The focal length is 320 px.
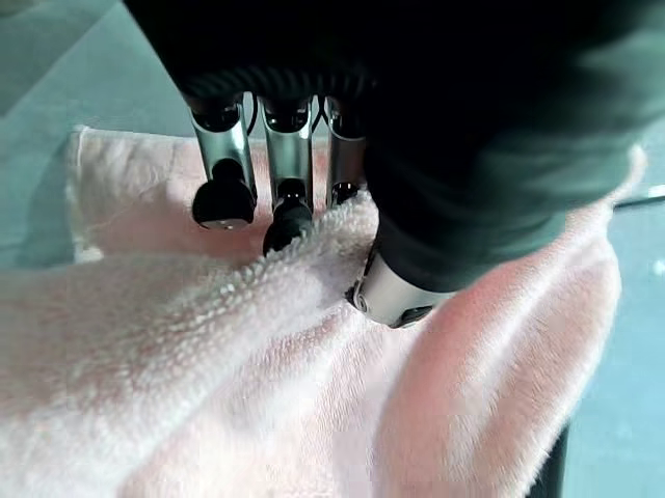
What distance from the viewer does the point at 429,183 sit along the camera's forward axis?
0.061 m

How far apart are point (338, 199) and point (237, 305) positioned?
6.3 centimetres

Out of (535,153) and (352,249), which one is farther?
(352,249)

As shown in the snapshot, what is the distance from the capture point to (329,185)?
0.479 feet

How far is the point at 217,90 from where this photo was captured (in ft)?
0.275

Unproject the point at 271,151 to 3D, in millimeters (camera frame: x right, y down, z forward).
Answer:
(-29, -53, 146)

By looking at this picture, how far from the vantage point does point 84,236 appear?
23.2 centimetres

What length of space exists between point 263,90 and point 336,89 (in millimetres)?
20

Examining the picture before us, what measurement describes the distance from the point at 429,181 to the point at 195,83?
0.209ft

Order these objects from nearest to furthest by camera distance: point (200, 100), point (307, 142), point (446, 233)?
1. point (446, 233)
2. point (200, 100)
3. point (307, 142)

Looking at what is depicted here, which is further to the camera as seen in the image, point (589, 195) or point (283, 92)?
point (283, 92)

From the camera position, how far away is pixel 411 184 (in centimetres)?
6.4

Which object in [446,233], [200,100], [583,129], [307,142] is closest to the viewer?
[583,129]

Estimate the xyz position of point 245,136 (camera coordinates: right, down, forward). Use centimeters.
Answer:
(-3.9, -5.7, 13.8)

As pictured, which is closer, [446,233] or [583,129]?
[583,129]

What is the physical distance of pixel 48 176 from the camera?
0.283m

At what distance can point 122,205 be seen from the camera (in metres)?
0.230

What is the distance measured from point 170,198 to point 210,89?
0.530 feet

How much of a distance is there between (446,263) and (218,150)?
0.337 feet

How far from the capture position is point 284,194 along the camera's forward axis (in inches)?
6.01

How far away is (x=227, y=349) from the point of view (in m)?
0.139

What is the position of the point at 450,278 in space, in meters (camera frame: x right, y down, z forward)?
(0.030, 0.003, 0.084)
